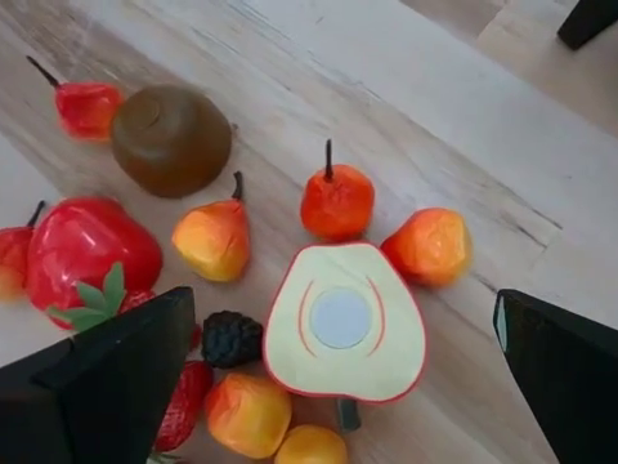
### What's the distance between the spot at pixel (x=131, y=32) and the pear located at (x=211, y=241), in centimeters? Just the number.
13

### So how far away from us is the small orange fruit located at (x=429, y=245) in this picture, in centimeters? Just the number.
15

### what's the real distance the dark berry located at (x=232, y=338) to the small orange fruit located at (x=429, y=245)
Answer in centimeters. Just the number.
8

### Quick one: depth of the pear located at (x=211, y=241), in centimeters? Just the number.
16

### Give the depth of the halved apple located at (x=343, y=321) relative to the camera. Answer in centimeters. Just the number.
15

### Find the real distance, not the image one, between the halved apple located at (x=343, y=321) and the spot at pixel (x=555, y=106). Answer in centimeters. Just the number.
13

### How much distance separates the camera from the spot at pixel (x=594, y=179), in centimeters? Just the number.
17

### Camera-to-spot at pixel (x=462, y=282) range, in centimeters? Just the number.
17

